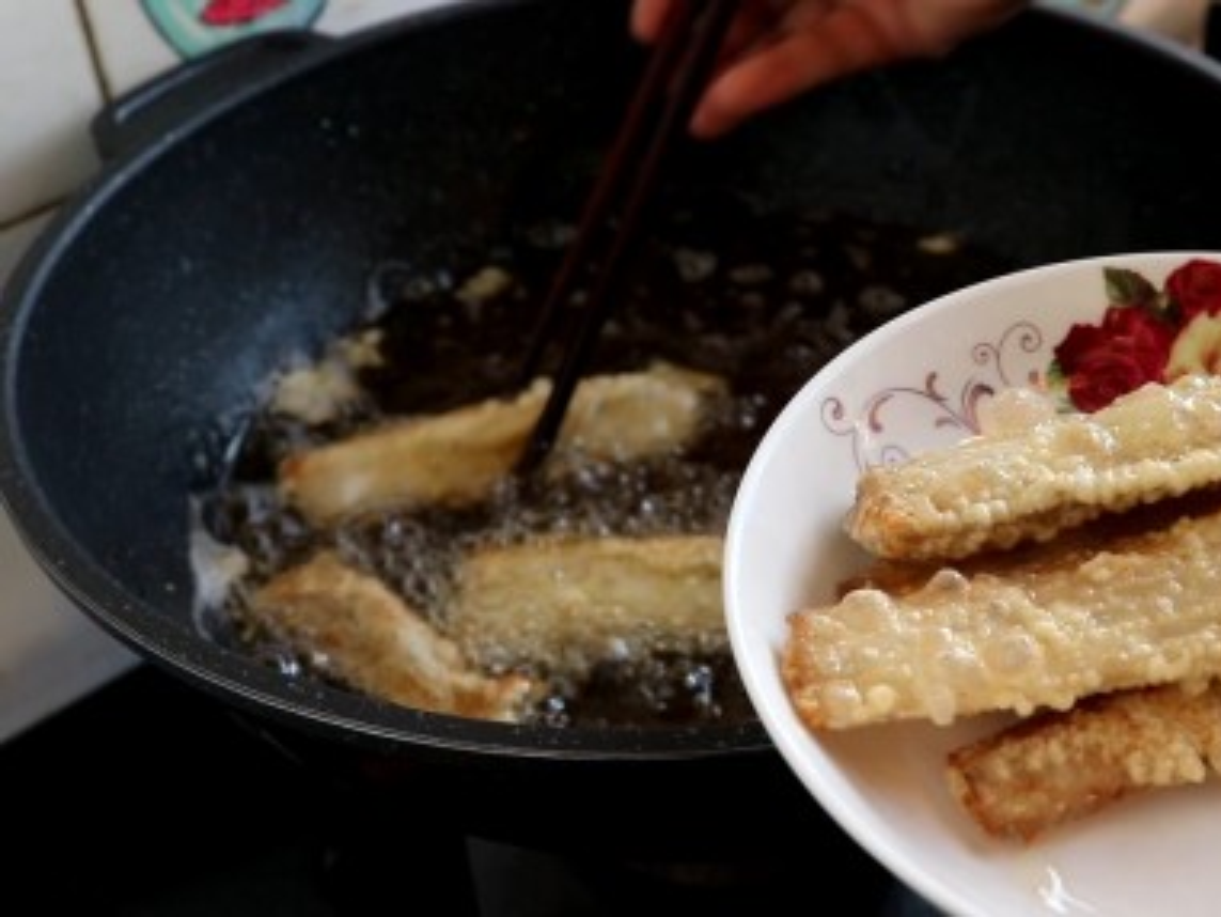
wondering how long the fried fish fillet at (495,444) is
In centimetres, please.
11.5
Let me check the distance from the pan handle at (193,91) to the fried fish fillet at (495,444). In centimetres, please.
12.1
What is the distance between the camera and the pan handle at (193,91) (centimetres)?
60.5
